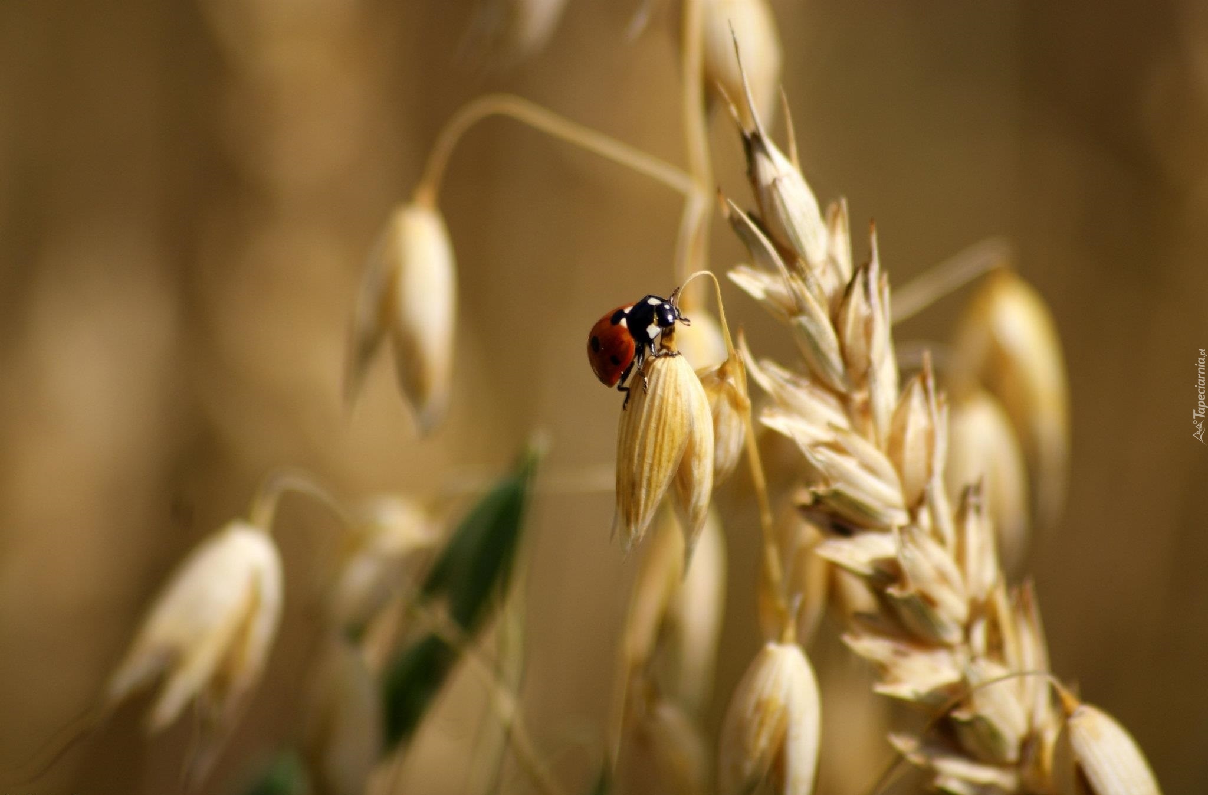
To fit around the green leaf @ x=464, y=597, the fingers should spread 0.5 centimetres.
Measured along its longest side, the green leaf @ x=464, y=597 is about 2.5 centimetres.
